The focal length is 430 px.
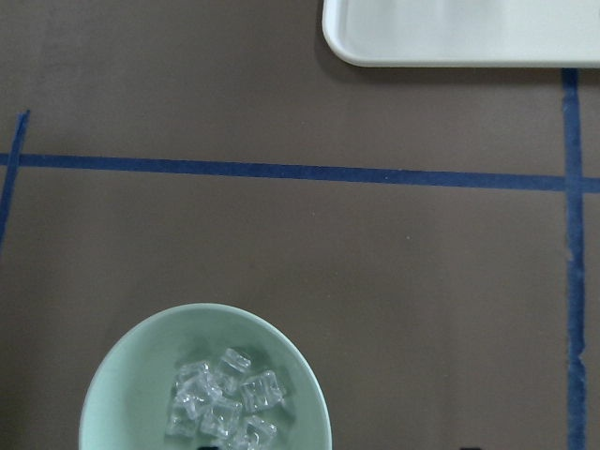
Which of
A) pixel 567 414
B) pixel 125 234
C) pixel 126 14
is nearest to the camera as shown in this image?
pixel 567 414

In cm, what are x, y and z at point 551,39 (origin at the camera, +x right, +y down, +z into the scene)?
(16.4, -12.0, 28.2)

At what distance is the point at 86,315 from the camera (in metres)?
0.306

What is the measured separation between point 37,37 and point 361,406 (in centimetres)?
38.1

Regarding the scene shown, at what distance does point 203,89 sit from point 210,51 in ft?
0.102

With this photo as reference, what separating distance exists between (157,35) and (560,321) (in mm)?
344

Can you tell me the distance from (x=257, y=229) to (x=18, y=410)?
0.692 ft

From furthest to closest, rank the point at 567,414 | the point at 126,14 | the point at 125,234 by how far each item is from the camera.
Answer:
the point at 126,14
the point at 125,234
the point at 567,414

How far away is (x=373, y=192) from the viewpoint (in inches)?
11.30

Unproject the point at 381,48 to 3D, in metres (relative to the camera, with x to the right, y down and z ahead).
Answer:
(0.055, -0.121, 0.300)

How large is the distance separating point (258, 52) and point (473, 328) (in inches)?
9.47

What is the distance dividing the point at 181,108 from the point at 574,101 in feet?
0.877

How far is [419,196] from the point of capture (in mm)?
282

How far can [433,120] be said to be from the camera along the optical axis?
28.8 cm

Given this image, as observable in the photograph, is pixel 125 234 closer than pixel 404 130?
No

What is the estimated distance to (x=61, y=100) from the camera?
1.120ft

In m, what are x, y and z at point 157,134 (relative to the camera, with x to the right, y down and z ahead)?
(-0.106, -0.066, 0.321)

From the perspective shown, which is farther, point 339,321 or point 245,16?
point 245,16

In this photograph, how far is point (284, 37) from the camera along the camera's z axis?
0.318 metres

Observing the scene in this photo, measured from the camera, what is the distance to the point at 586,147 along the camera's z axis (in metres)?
0.270

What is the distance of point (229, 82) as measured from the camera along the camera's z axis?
1.047ft

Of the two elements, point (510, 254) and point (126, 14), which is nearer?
point (510, 254)

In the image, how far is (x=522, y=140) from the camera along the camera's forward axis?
0.277m
